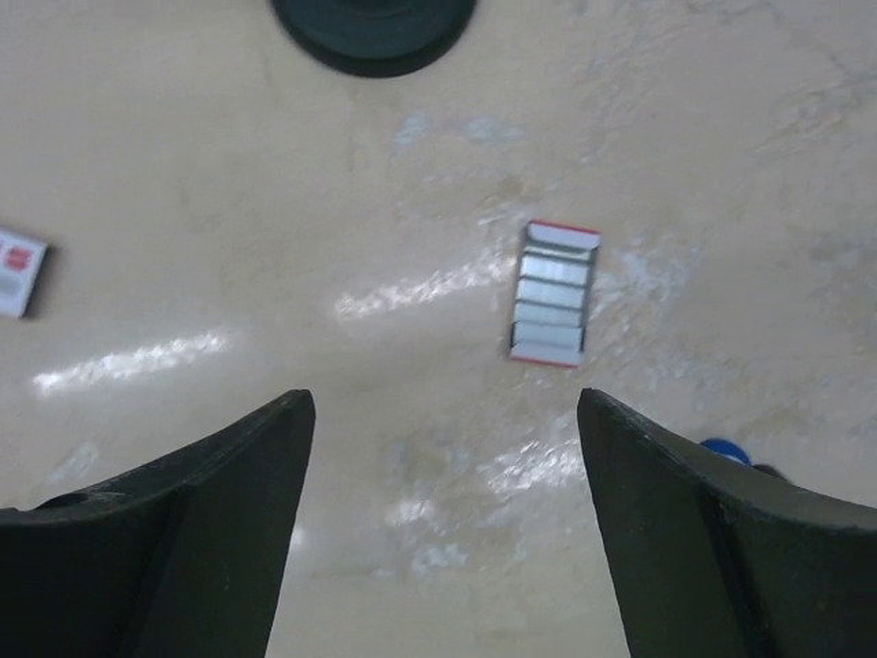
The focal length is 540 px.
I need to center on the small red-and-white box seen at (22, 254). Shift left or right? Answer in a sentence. For the small red-and-white box seen at (22, 254), it's left.
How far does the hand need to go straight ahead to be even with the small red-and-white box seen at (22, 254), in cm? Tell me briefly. Estimated 11.8 centimeters.
